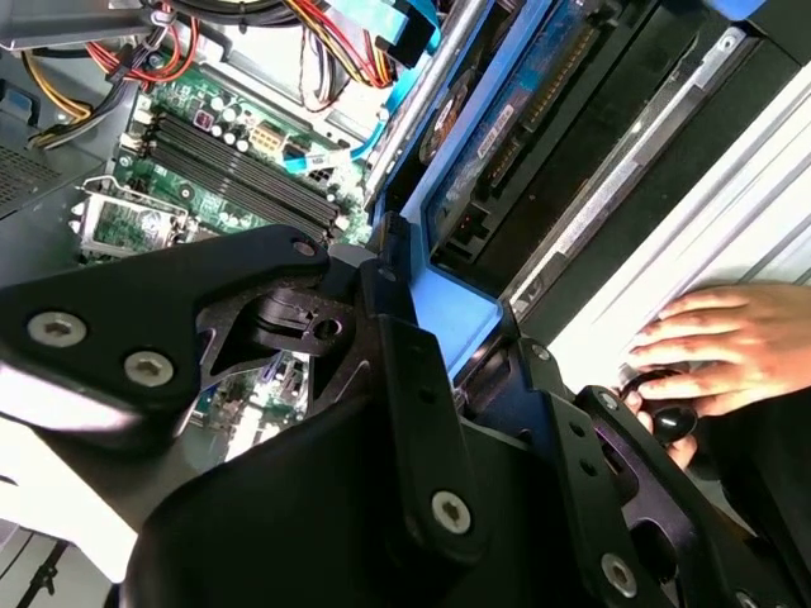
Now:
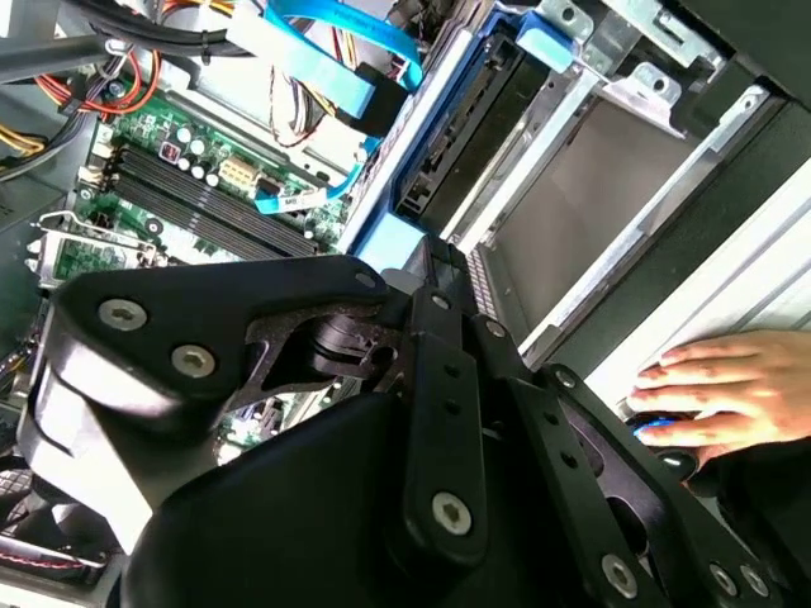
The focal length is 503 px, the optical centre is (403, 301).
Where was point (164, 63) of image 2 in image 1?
[200, 37]
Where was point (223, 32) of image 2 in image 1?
[258, 3]
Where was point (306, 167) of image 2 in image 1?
[328, 135]
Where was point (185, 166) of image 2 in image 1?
[218, 133]
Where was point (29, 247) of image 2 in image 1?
[74, 209]
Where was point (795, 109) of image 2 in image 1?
[767, 47]
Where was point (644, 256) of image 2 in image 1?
[638, 184]
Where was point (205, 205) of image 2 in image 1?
[235, 171]
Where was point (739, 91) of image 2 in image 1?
[719, 33]
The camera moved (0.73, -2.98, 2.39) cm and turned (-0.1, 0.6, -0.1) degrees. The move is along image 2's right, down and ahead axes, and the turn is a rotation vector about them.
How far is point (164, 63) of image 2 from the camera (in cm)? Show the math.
Match in image 1: (200, 37)
Lens distortion: small
Corrected for the turn = (200, 37) rotated by (0.1, -0.6, 0.1) degrees = (194, 34)
Shift in x = 194 - 164 = 30 px
Pixels from centre = 194 - 403 = -209 px
Depth = (focal length · move right - pixels from centre · move ahead) / shift = (503 · 0.73 - (-209) · 2.39) / 30 = (367.19 - (-499.51)) / 30 = 866.7 / 30 = 28.9 cm
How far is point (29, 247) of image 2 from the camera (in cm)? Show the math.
Match in image 1: (74, 209)
Lens distortion: small
Corrected for the turn = (74, 209) rotated by (0.1, -0.6, 0.1) degrees = (66, 207)
Shift in y = 207 - 247 = -40 px
Pixels from centre = 207 - 301 = -94 px
Depth = (focal length · move down - pixels from centre · move ahead) / shift = (503 · (-2.98) - (-94) · 2.39) / (-40) = (-1498.94 - (-224.66)) / (-40) = -1274.28 / (-40) = 31.9 cm
